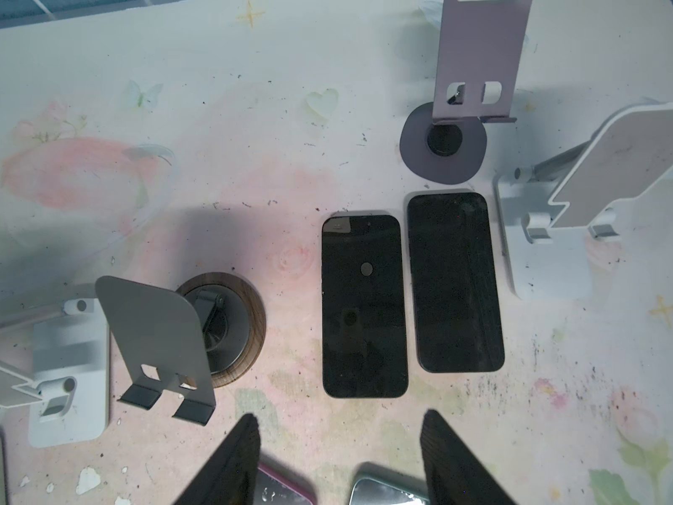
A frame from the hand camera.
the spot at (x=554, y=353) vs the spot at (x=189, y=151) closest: The spot at (x=554, y=353)
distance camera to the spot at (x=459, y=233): 26.2 cm
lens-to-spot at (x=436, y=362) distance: 23.9 cm
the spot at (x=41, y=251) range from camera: 27.5 cm
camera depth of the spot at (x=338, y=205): 27.8 cm
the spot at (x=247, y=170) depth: 28.9 cm
